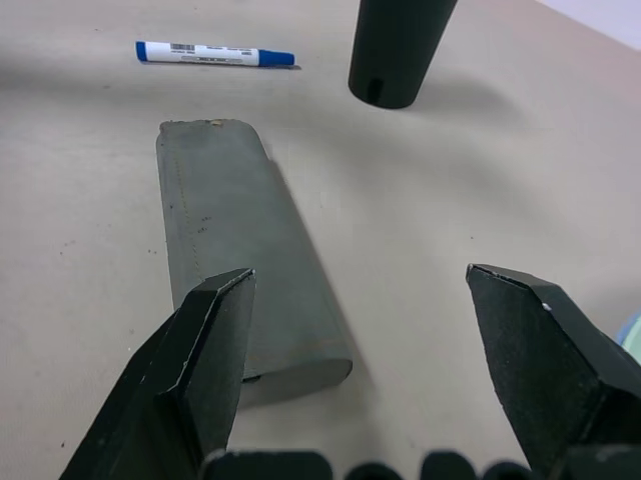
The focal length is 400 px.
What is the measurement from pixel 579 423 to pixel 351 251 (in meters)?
0.15

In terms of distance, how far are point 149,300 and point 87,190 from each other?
0.265ft

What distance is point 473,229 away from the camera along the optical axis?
237 millimetres

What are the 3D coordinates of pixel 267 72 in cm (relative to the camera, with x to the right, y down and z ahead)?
(-3.9, -14.1, 33.0)

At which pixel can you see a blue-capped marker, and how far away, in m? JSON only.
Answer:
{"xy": [216, 53], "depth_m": 0.317}

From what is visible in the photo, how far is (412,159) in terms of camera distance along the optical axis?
0.905 ft

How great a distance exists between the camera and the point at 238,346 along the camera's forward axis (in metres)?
0.09

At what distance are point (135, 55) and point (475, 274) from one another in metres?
0.33

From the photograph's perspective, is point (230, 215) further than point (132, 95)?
No

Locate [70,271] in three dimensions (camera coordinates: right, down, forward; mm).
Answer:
(-108, 14, 173)

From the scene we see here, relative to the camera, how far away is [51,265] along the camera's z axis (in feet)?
0.57

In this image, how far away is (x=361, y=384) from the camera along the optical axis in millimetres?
160

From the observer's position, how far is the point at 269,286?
0.510ft

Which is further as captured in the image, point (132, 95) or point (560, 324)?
point (132, 95)

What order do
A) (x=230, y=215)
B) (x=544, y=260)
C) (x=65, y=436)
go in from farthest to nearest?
(x=544, y=260) > (x=230, y=215) > (x=65, y=436)

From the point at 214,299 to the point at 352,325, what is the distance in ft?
0.36

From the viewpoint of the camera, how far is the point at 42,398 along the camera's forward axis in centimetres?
13.6

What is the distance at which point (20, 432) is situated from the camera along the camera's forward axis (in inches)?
5.04
